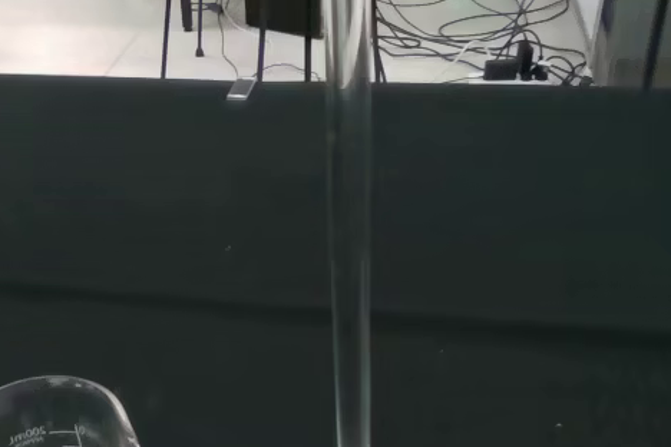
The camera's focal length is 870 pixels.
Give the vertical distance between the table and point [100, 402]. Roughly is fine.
4 inches

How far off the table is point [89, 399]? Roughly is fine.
4 inches

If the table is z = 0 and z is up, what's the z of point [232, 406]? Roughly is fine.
0 inches

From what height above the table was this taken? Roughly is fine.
12 inches

